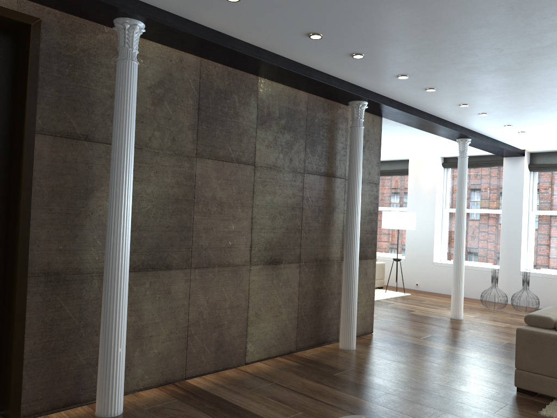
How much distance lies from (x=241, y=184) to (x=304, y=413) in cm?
216

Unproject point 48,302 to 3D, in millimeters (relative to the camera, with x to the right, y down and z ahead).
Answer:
(-1648, 673, 3460)

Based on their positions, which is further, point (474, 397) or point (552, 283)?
point (552, 283)

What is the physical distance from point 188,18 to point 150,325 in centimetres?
250

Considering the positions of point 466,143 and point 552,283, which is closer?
point 466,143

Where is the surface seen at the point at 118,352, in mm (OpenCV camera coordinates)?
(-1164, 1045, 3516)

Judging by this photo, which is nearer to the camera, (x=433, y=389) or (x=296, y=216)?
(x=433, y=389)

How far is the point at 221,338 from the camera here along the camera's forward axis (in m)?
4.60

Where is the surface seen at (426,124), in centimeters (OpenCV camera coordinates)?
(209, -119, 681)

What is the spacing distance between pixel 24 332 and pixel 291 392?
2.16 metres

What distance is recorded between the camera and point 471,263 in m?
10.3

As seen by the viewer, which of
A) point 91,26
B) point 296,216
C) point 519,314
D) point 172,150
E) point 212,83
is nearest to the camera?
point 91,26

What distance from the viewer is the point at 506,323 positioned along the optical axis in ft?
24.8

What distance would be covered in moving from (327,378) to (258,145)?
7.75 ft

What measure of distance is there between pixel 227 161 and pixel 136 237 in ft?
3.81

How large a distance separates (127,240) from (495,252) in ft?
28.0

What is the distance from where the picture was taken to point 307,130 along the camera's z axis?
5.42 metres

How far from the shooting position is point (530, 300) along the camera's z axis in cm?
916

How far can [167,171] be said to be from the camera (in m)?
4.14

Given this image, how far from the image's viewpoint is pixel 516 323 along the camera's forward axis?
763 cm

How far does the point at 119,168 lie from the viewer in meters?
3.52

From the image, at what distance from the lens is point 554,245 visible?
9216 millimetres

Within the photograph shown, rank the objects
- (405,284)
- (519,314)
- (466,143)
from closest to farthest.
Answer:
(466,143) → (519,314) → (405,284)
